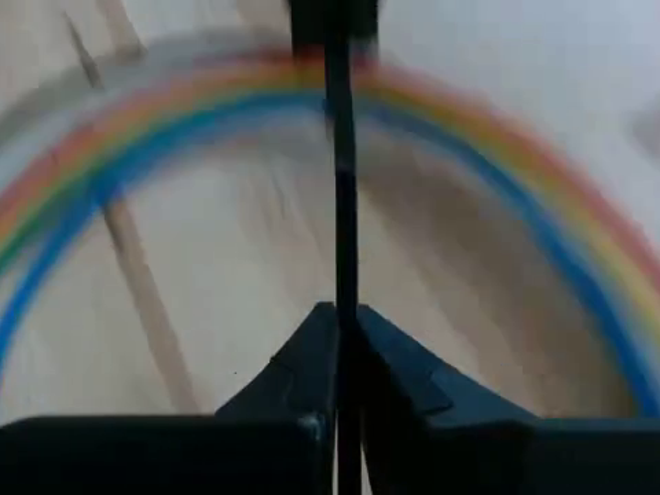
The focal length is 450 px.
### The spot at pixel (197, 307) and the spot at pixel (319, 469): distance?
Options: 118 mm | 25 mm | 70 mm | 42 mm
118 mm

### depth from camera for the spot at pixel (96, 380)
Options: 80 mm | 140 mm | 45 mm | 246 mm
140 mm

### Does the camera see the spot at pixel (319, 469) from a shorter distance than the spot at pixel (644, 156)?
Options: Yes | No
Yes

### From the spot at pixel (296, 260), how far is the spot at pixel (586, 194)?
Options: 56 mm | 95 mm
95 mm

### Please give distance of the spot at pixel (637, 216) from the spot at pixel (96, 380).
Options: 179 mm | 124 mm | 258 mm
179 mm

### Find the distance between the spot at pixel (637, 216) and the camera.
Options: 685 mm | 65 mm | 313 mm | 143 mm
143 mm

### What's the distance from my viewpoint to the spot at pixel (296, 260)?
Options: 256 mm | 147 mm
147 mm

